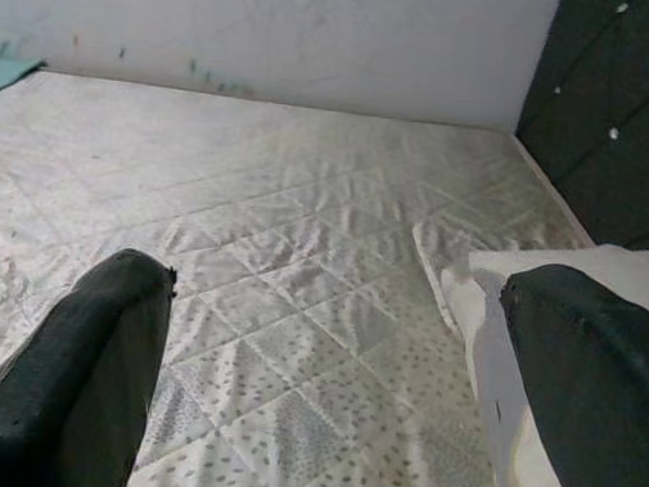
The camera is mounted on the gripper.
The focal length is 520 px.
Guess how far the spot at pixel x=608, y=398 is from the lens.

About 0.074 m from the camera.

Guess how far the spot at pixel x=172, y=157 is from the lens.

About 1.006 m from the camera.

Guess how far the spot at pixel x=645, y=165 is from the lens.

About 0.845 m from the camera.

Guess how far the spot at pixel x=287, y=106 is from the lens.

About 1.316 m from the camera.

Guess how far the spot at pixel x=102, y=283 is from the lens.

About 0.080 m from the camera.

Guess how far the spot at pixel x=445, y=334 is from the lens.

About 0.698 m from the camera.

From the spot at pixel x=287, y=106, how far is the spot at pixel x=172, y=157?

Just about 0.408 m.

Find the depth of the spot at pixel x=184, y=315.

Close to 0.651 m.

